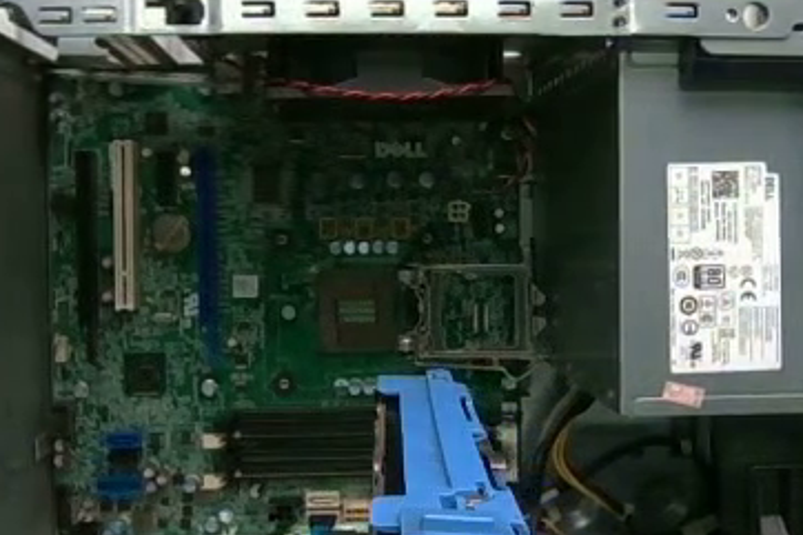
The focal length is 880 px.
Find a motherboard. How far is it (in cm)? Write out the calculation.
Pixel: (260, 254)
Endpoints: (52, 308), (537, 308)
Apparent size = 537 - 52 = 485 px
Actual size ≈ 24.8 cm
Distance = focal length × actual size / apparent size = 880 × 24.8 / 485 = 45.0 cm
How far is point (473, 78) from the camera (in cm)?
31.9
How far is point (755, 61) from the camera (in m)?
0.312
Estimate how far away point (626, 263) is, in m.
0.322
